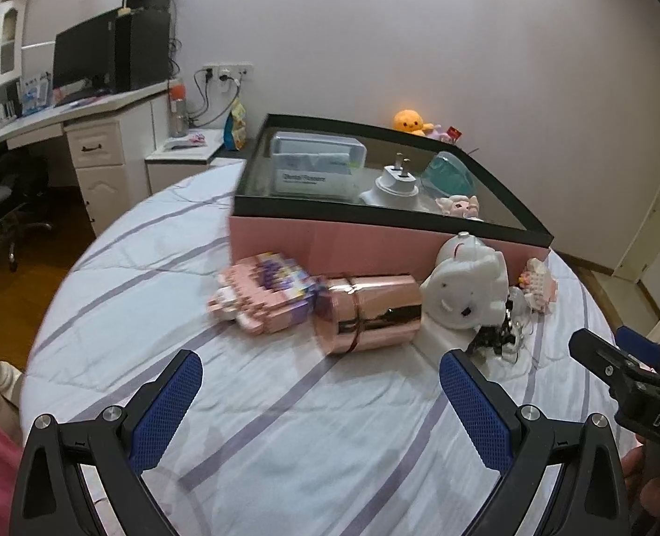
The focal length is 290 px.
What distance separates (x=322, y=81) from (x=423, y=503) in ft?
4.668

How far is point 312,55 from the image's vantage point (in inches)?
41.10

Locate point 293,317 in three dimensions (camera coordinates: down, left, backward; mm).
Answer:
(29, 21, -163)

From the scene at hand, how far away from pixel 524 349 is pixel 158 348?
0.834ft

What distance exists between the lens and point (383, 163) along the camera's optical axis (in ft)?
1.258

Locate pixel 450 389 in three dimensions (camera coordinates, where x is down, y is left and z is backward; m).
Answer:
(0.045, -0.046, -0.094)

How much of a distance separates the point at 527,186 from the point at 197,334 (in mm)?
1924

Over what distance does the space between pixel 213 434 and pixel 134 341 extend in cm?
7.3

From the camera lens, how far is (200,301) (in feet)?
0.553

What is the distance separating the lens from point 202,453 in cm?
10.2

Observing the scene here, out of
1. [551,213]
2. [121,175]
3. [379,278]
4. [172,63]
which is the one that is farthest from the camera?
[551,213]

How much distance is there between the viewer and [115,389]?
0.111 metres

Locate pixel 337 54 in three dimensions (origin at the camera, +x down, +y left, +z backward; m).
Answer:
(-0.963, -0.044, -1.042)

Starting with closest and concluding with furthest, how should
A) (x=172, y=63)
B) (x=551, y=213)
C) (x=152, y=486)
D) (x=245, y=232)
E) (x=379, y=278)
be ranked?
(x=152, y=486) → (x=379, y=278) → (x=245, y=232) → (x=172, y=63) → (x=551, y=213)

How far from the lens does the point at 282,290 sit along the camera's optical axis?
16.2 centimetres

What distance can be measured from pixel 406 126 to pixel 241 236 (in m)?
1.185

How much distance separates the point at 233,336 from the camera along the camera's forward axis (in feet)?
0.509

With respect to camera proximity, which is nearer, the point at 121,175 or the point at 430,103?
the point at 121,175

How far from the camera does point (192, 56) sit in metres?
0.990

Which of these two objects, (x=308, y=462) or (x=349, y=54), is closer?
(x=308, y=462)

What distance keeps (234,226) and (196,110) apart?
1.386 meters

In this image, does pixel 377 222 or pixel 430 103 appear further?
pixel 430 103

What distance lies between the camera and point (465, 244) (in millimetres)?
157
